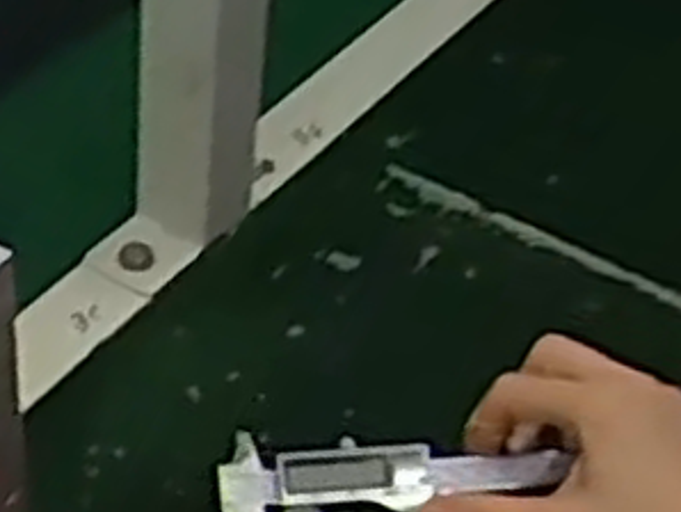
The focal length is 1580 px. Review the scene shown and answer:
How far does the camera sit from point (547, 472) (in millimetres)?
650

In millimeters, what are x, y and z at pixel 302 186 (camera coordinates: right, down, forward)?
(-19, -35, 799)

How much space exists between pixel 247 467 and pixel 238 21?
0.599 feet

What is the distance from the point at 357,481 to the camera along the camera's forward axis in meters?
0.631

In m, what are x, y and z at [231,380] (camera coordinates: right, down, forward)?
(-0.047, 0.054, 0.682)

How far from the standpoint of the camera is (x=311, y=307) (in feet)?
2.380

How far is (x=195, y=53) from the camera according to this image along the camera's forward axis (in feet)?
2.200

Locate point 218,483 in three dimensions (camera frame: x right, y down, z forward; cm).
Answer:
(-4.9, 9.1, 63.3)

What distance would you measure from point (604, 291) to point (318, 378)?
0.151m

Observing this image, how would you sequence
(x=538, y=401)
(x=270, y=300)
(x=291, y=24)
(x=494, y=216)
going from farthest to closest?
(x=291, y=24), (x=494, y=216), (x=270, y=300), (x=538, y=401)

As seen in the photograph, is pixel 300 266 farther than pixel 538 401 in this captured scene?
Yes

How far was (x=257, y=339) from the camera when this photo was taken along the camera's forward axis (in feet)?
2.302

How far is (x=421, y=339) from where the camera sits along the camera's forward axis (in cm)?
71.6

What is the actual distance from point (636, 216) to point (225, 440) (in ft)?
0.996

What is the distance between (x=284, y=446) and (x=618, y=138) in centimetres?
30.0

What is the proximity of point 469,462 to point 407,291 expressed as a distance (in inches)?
4.77

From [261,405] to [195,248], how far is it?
11.1cm

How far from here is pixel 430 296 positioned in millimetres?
745

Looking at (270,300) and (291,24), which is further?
(291,24)

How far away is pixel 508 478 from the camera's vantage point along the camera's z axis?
0.649m

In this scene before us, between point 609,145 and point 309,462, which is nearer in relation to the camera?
point 309,462

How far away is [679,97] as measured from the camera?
0.893m

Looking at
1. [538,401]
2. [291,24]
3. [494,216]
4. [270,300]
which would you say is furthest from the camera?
[291,24]
